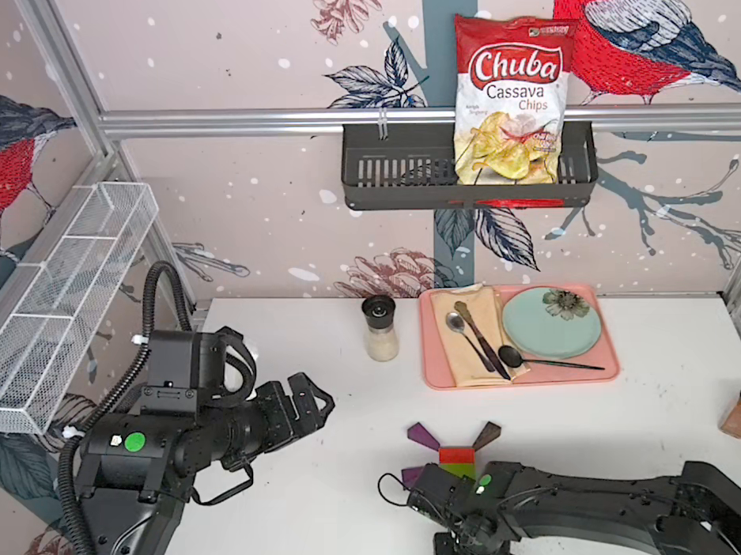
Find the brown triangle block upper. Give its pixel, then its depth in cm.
(491, 431), 99.3 cm
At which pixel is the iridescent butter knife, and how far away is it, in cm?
(500, 368), 110.3 cm
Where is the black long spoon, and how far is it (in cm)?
(509, 355), 110.8 cm
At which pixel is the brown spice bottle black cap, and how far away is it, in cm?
(739, 421), 97.6 cm
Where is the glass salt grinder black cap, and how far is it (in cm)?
(383, 345), 109.1 cm
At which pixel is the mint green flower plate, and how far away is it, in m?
(534, 322), 1.166 m
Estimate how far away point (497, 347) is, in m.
1.127
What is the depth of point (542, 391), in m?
1.085
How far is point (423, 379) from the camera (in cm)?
109.4
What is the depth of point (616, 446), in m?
0.997
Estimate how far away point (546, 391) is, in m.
1.084
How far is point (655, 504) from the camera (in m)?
0.511
